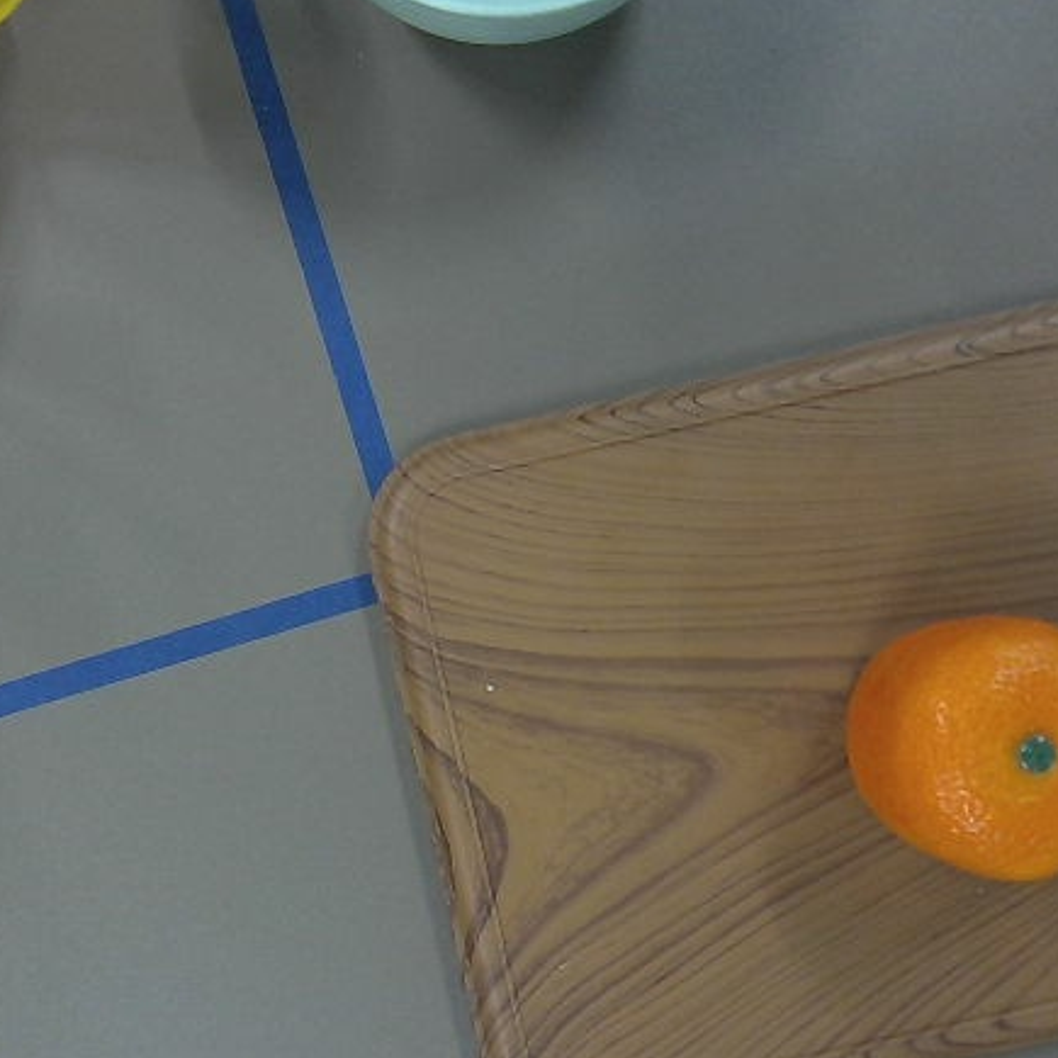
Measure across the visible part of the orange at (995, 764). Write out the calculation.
Real span ≈ 6.7 cm
Edge pixels: (995, 616), (995, 876)
Span in the image = 876 − 616 = 260 px
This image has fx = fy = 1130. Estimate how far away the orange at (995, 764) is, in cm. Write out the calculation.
Distance = focal length × real span / span in the image = 1130 × 6.7 / 260 = 29.1 cm
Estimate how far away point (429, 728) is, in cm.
33.9
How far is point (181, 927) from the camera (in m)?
0.35
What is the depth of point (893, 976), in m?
0.33
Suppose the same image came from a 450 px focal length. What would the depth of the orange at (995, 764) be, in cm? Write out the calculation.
Distance = focal length × real span / span in the image = 450 × 6.7 / 260 = 11.6 cm
